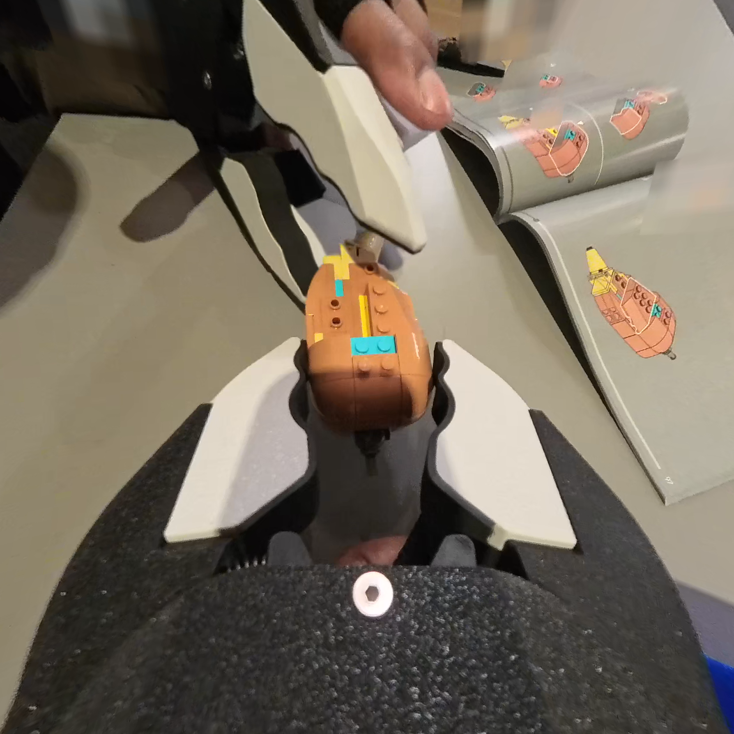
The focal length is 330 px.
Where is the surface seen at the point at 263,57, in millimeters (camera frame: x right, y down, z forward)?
(-33, -102, 108)

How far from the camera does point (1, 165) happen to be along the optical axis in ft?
0.792

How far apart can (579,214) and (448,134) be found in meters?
0.122

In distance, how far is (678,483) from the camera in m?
0.160

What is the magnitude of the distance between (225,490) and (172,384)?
0.451 ft

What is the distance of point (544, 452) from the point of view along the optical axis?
0.259 ft

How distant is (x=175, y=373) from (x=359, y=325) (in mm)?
117

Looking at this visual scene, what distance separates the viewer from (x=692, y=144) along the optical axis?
242 millimetres

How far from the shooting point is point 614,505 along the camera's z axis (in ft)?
0.221

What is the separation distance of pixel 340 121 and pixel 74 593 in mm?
124

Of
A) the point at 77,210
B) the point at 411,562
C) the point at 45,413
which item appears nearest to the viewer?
the point at 411,562

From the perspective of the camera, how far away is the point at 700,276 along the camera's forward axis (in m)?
0.186

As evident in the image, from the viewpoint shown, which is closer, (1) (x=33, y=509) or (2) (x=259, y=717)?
(2) (x=259, y=717)

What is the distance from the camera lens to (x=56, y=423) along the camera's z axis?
176 mm

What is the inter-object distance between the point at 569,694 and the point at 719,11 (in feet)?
1.821

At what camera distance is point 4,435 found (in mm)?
174

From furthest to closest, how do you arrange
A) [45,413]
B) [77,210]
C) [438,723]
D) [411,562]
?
[77,210] → [45,413] → [411,562] → [438,723]

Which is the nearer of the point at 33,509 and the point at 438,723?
the point at 438,723

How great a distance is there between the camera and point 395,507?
161mm

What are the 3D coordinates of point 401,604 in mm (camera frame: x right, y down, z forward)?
(5, 35, 49)

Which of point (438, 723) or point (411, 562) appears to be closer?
point (438, 723)

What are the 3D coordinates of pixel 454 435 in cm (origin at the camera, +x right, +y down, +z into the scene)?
(2.2, 1.7, 8.3)

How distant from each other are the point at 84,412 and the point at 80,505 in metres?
0.046
